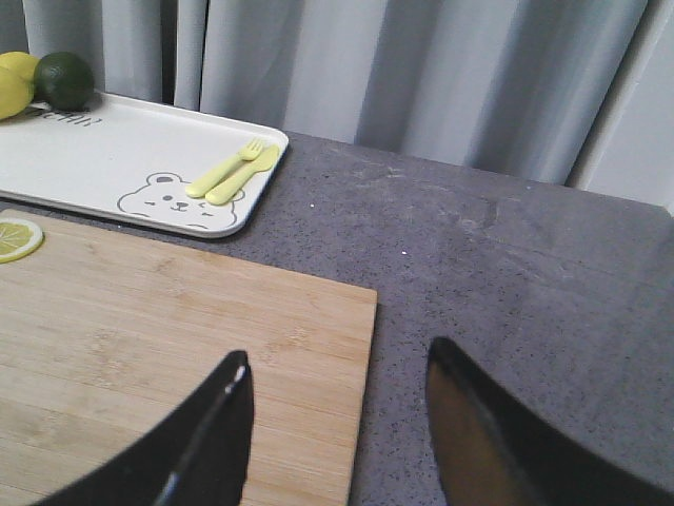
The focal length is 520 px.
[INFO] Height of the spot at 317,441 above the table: 16 mm.
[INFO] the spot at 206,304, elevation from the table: 16 mm.
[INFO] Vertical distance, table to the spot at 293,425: 17 mm.
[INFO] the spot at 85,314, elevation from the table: 16 mm.
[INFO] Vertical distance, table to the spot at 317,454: 17 mm.
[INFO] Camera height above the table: 283 mm.
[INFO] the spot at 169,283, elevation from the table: 17 mm.
